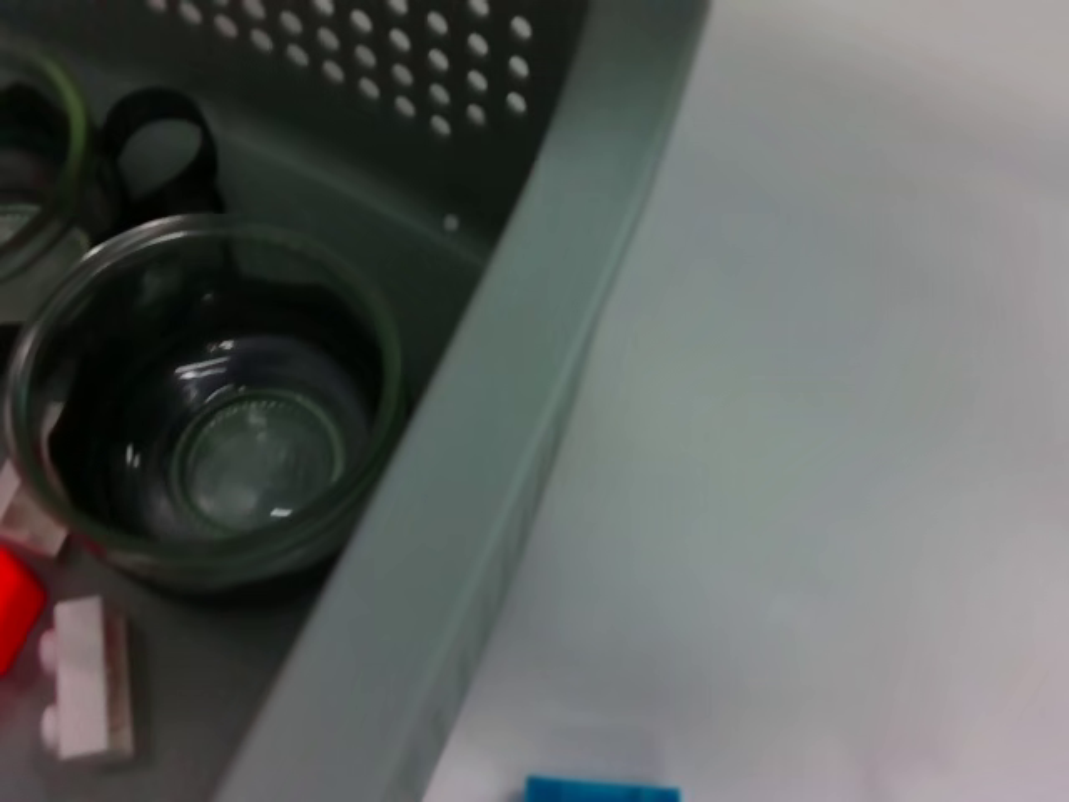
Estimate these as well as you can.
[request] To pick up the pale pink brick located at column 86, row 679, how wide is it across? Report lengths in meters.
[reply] About 0.015 m
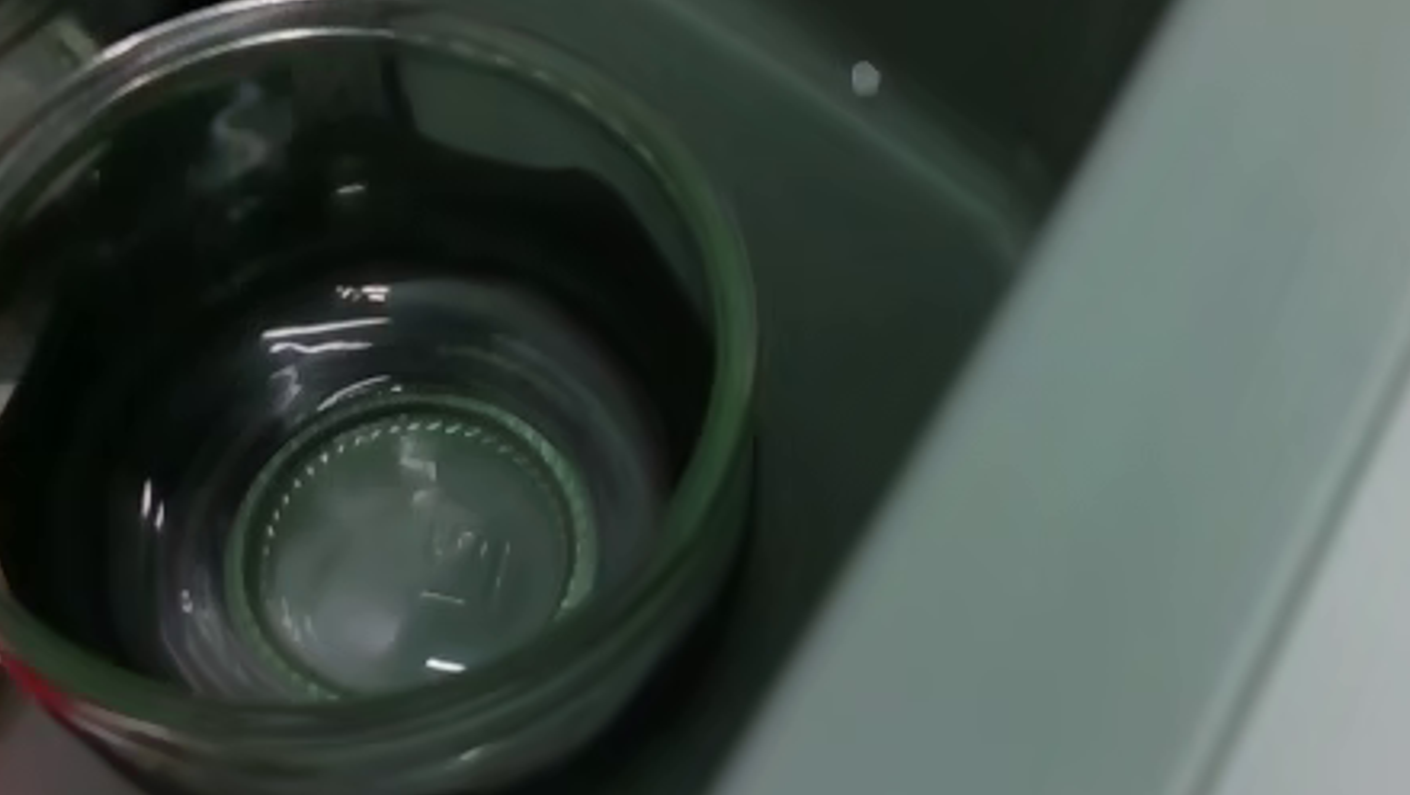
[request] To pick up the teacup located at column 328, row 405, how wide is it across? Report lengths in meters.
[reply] About 0.075 m
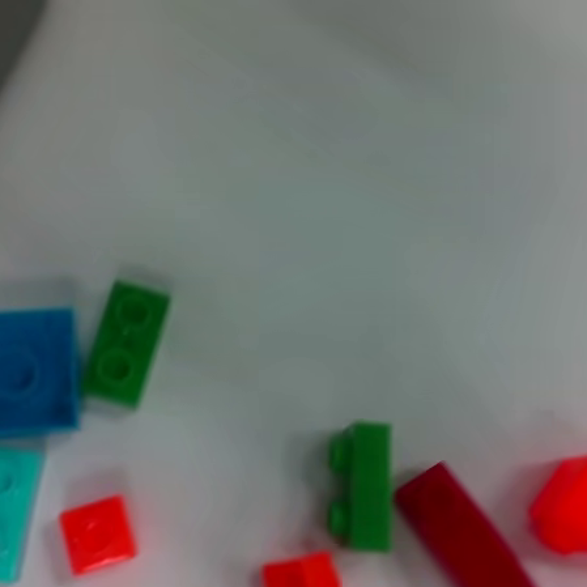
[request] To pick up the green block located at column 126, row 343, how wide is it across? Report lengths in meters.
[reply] About 0.016 m
